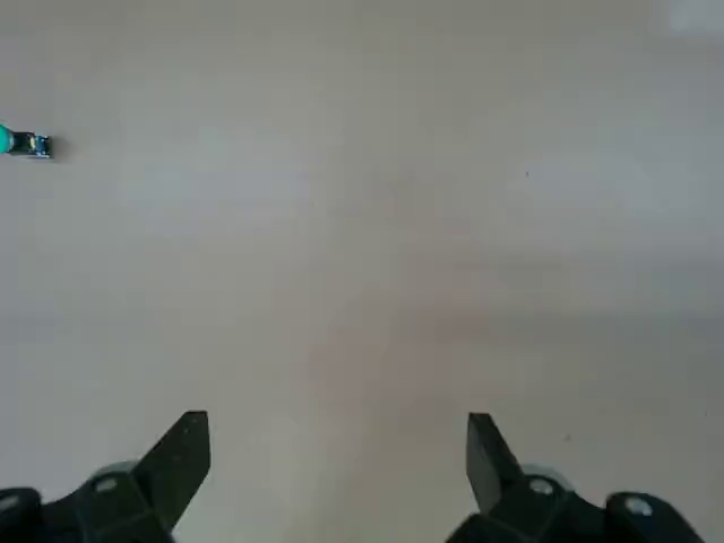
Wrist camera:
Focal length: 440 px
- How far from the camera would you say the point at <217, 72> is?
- 23.3 inches
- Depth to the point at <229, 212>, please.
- 24.3 inches
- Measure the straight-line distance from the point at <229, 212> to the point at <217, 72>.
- 7.4 inches
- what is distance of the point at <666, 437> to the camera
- 25.3 inches
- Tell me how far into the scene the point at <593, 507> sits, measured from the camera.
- 3.8 inches
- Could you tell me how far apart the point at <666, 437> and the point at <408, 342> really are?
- 16.1 inches
